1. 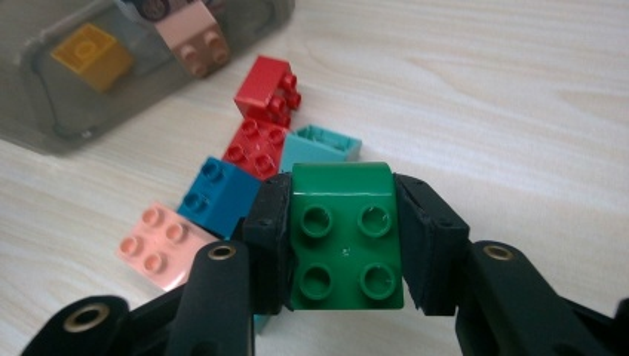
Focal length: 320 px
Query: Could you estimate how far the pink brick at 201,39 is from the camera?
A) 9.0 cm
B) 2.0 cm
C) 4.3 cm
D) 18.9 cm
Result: D) 18.9 cm
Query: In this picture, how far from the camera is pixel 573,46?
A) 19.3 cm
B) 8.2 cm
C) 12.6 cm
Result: A) 19.3 cm
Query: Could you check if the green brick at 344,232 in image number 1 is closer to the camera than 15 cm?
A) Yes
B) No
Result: A) Yes
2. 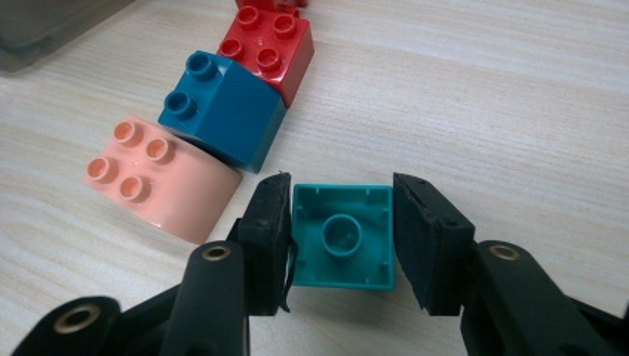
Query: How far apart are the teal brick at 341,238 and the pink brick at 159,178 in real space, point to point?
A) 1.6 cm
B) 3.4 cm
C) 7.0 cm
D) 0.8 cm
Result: C) 7.0 cm
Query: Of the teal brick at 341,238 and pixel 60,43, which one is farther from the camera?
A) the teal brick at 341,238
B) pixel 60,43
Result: B) pixel 60,43
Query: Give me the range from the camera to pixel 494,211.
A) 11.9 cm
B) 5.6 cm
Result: A) 11.9 cm
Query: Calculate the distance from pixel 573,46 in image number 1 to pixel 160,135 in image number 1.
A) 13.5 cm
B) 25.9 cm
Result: B) 25.9 cm
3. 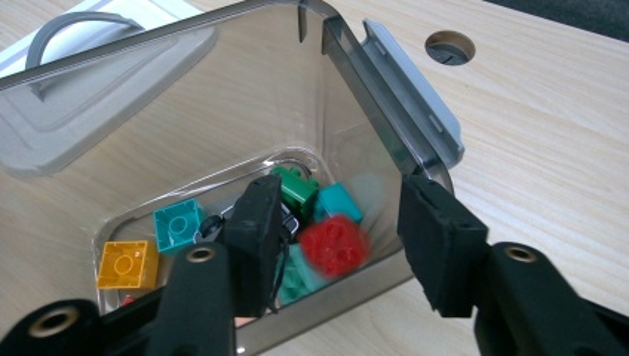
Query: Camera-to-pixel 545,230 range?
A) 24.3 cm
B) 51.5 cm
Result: A) 24.3 cm
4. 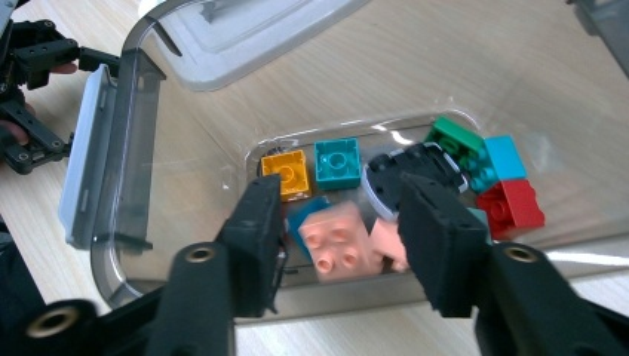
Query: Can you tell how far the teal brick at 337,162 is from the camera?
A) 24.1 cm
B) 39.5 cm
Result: A) 24.1 cm
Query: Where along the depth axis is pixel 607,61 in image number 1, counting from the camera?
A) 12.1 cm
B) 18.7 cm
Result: B) 18.7 cm
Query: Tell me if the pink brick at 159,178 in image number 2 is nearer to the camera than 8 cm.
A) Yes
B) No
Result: B) No
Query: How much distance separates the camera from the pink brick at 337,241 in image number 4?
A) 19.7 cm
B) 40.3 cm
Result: A) 19.7 cm
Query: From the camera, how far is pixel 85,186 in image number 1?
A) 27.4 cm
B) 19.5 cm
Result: B) 19.5 cm
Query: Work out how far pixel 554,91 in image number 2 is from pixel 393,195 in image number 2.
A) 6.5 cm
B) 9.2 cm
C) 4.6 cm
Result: B) 9.2 cm
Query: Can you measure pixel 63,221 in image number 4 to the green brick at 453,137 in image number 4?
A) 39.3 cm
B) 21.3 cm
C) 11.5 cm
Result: B) 21.3 cm
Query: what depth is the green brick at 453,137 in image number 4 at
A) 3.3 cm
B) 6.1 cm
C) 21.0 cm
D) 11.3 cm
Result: C) 21.0 cm
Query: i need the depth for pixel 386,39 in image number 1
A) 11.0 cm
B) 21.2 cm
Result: B) 21.2 cm
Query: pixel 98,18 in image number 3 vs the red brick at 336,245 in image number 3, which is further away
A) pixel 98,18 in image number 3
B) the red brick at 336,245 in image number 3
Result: A) pixel 98,18 in image number 3
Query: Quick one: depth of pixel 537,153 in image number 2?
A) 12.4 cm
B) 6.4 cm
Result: A) 12.4 cm
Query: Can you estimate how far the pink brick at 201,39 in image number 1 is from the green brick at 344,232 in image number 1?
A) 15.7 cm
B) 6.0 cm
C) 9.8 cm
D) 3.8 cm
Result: A) 15.7 cm
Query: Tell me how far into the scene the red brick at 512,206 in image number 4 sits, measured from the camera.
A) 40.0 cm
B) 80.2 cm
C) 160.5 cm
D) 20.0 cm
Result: D) 20.0 cm
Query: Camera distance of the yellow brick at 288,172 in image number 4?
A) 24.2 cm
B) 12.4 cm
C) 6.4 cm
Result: A) 24.2 cm
